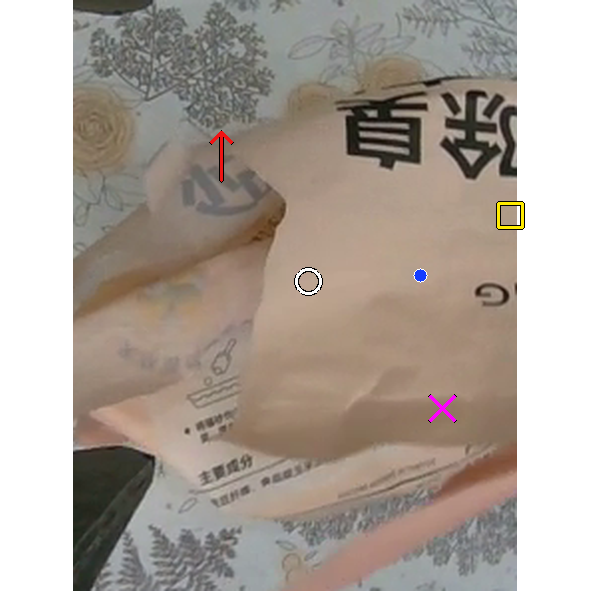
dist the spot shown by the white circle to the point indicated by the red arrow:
200 millimeters
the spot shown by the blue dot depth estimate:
179 millimeters
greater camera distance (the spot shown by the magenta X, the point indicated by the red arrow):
the point indicated by the red arrow
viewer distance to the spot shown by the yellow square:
186 millimeters
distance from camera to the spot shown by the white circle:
175 millimeters
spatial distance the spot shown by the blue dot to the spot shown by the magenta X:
35 millimeters
